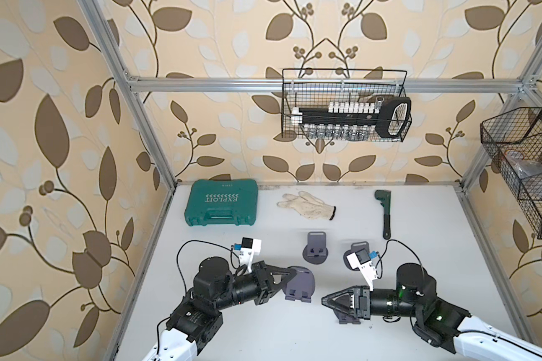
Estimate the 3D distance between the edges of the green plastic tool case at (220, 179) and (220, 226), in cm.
18.9
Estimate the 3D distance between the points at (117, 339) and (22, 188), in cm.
51.2
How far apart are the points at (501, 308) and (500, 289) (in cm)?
7.7
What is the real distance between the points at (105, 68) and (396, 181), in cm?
106.3
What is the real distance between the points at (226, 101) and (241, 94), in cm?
5.5
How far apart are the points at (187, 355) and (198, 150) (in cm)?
79.4
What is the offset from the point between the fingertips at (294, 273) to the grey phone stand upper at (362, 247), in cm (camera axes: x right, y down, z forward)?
20.8, -3.5, 23.8
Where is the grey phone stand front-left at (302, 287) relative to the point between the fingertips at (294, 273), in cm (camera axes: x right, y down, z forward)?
1.7, 2.8, -1.8
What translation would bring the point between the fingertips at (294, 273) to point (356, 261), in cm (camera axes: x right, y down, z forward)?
13.6, -3.3, -4.3
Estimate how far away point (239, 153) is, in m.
1.147
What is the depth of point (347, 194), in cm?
119.4
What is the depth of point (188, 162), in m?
1.191
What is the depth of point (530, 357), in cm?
47.8
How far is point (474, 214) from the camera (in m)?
1.188
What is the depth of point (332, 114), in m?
0.840
